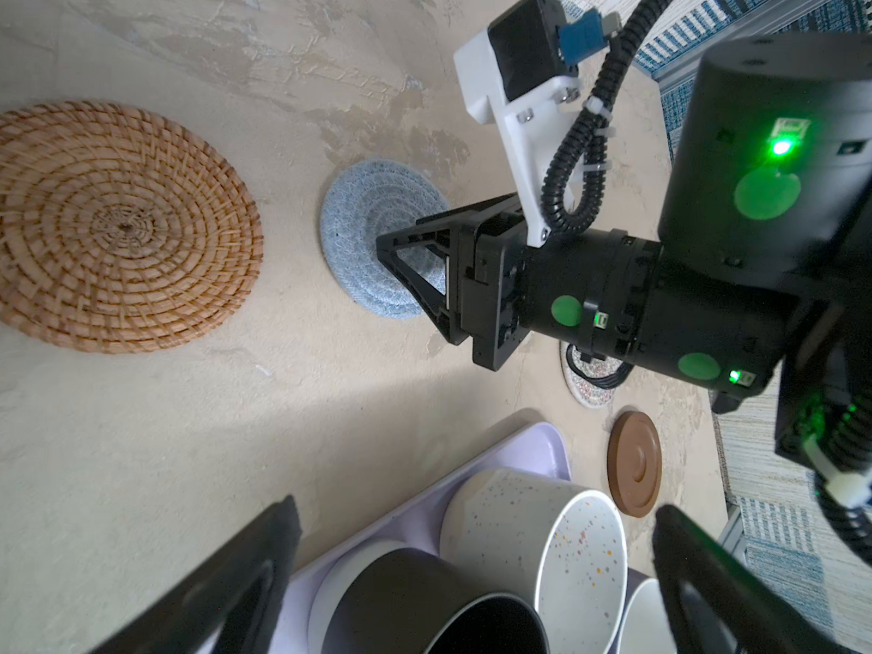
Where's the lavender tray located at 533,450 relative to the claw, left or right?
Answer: right
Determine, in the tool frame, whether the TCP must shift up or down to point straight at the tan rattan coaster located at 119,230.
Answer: up
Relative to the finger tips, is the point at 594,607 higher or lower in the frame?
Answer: lower
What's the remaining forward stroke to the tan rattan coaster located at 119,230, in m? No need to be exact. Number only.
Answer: 0.10
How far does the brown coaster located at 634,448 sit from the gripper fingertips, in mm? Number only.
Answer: 395
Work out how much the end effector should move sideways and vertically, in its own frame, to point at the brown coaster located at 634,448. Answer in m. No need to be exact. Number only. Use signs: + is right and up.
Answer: [0.19, -0.23]
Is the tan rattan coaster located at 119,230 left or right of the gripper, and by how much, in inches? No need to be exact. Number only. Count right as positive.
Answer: -6
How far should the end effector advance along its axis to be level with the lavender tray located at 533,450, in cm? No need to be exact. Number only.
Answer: 18
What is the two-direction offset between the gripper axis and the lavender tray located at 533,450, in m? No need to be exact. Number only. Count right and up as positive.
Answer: [0.05, -0.16]
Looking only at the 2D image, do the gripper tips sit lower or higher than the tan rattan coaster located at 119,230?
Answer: lower
